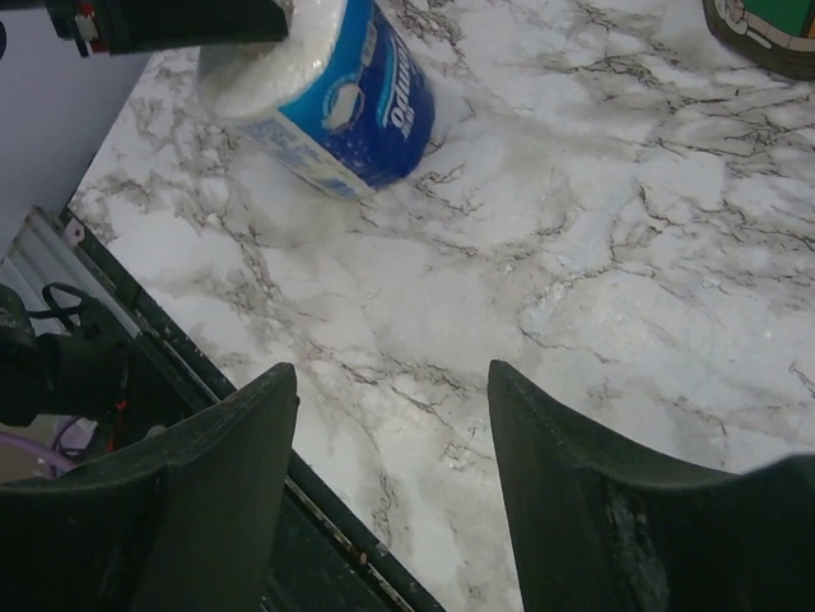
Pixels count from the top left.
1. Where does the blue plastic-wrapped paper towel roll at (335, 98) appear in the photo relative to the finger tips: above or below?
In the photo, the blue plastic-wrapped paper towel roll at (335, 98) is above the finger tips.
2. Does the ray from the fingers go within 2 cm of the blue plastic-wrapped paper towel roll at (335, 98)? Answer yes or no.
No.
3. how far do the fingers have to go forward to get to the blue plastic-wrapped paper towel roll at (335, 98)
Estimated 0.169 m.
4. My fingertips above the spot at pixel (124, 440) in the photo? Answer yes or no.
Yes.
